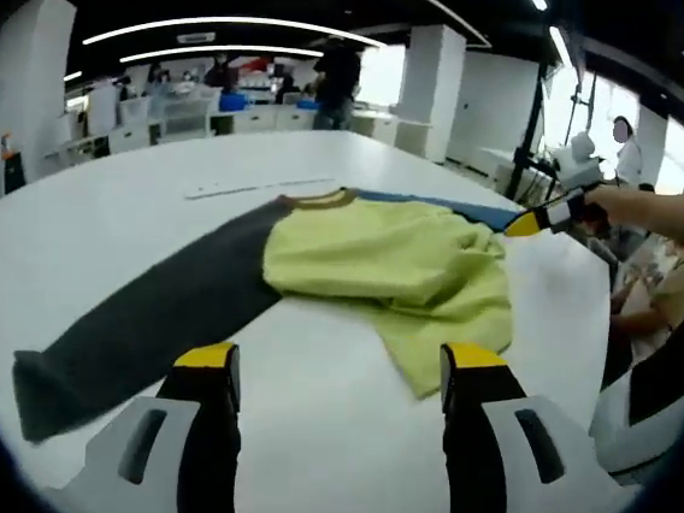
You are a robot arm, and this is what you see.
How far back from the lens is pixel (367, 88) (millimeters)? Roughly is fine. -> 4619 millimeters
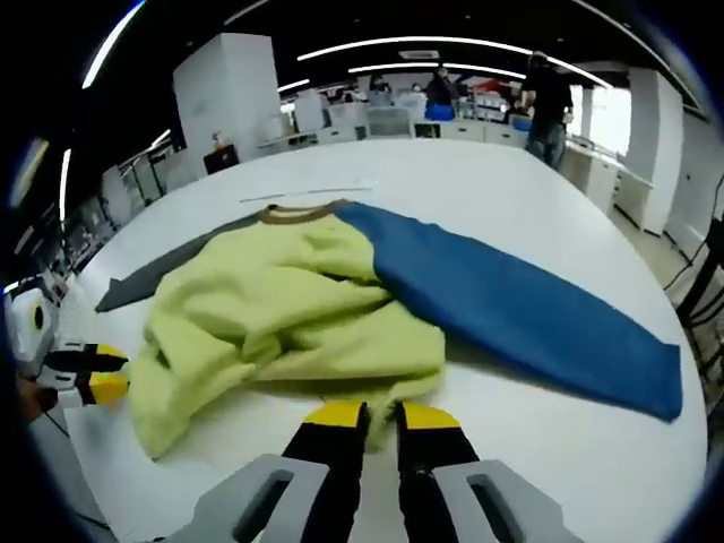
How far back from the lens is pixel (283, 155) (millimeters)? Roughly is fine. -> 824 millimeters
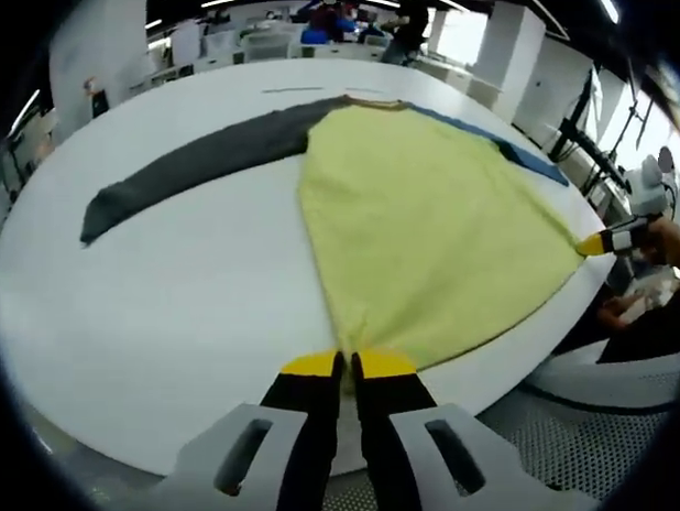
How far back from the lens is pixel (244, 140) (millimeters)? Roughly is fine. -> 249 millimeters
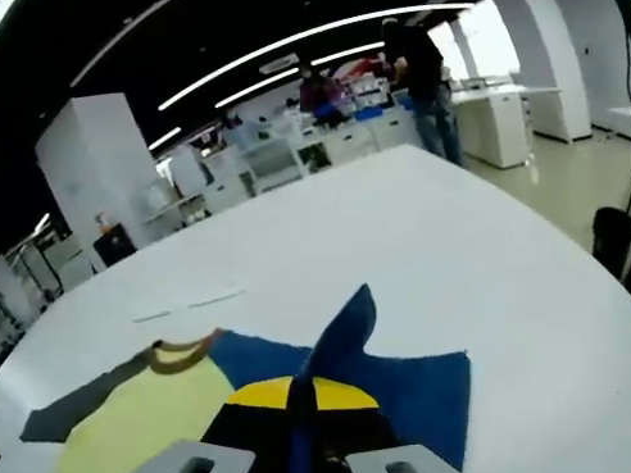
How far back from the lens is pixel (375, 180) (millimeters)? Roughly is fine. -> 652 millimeters
